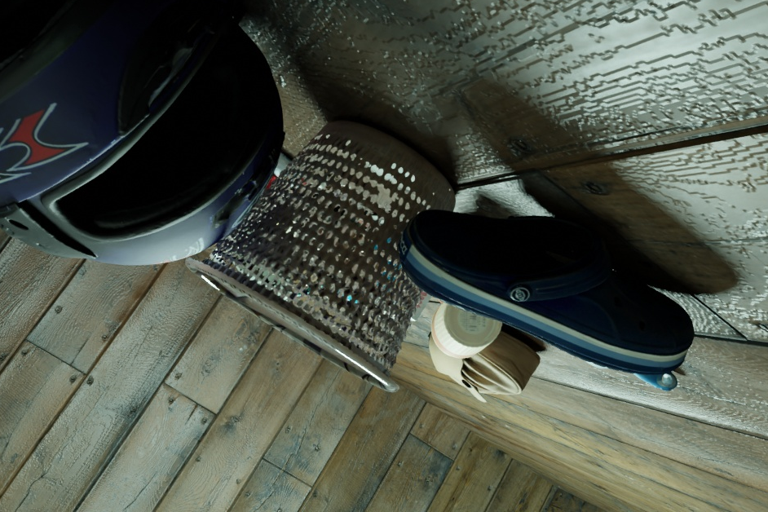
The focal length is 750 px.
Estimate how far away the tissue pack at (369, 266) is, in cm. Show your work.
Edges: (327, 254), (399, 254)
True size: about 10.1 cm
Size in the image = 399 - 327 = 72 px
Distance from the camera = focal length * true size / size in the image = 750 * 10.1 / 72 = 105.2 cm
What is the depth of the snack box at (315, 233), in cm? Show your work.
Edges: (310, 175), (310, 277)
True size: about 14.1 cm
Size in the image = 277 - 175 = 102 px
Distance from the camera = focal length * true size / size in the image = 750 * 14.1 / 102 = 103.7 cm
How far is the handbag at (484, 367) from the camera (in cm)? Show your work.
Edges: (433, 365), (540, 360)
True size: about 16.5 cm
Size in the image = sqrt((540 - 433)^2 + (365 - 360)^2) = 107 px
Distance from the camera = focal length * true size / size in the image = 750 * 16.5 / 107 = 115.7 cm
